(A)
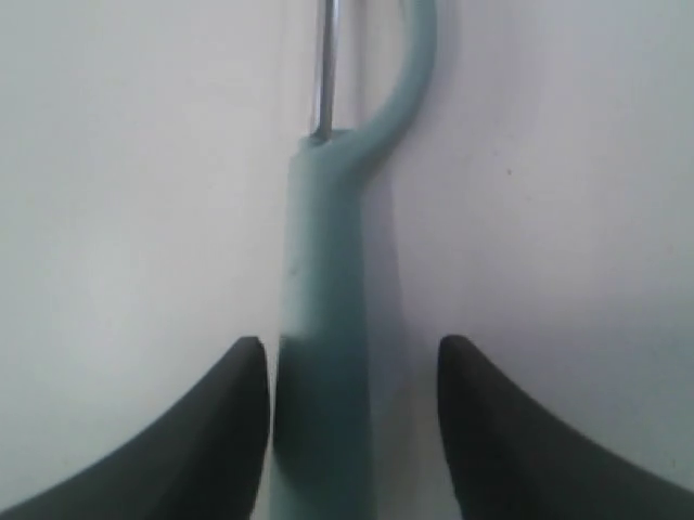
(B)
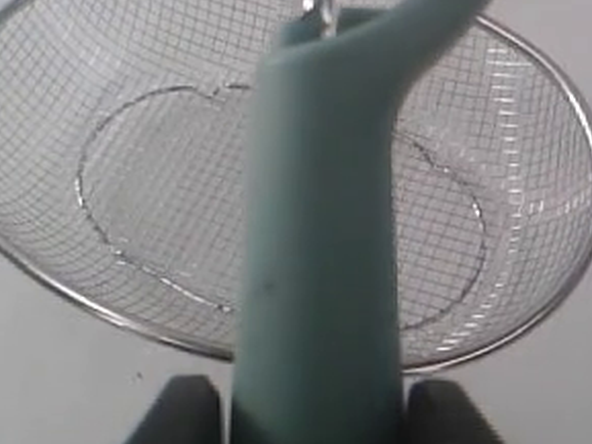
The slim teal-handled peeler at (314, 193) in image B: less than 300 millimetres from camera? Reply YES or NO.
YES

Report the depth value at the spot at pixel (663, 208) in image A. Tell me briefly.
It's 128 millimetres away.

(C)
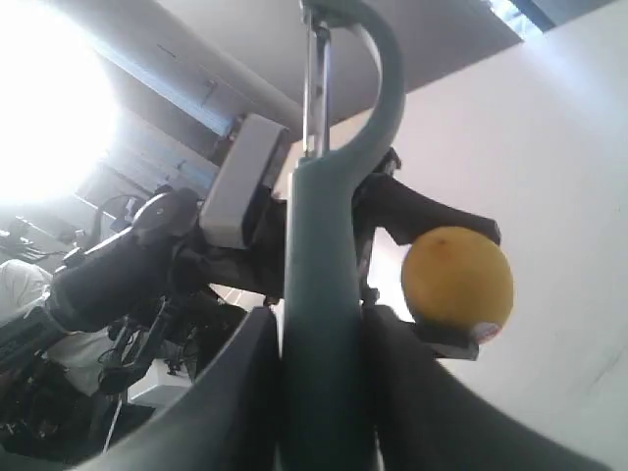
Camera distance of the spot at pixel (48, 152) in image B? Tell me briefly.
517 millimetres from the camera.

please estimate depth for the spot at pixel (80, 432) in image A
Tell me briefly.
About 140 millimetres.

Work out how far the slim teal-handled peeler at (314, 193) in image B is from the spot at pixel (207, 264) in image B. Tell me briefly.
Close to 375 millimetres.

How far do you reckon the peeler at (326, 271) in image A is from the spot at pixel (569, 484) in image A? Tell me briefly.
I'd say 69 millimetres.

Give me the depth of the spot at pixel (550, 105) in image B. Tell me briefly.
Its depth is about 453 millimetres.

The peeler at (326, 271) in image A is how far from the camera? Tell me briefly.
Its depth is about 121 millimetres.

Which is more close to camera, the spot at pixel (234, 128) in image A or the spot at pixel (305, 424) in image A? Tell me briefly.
The nearer one is the spot at pixel (305, 424) in image A.

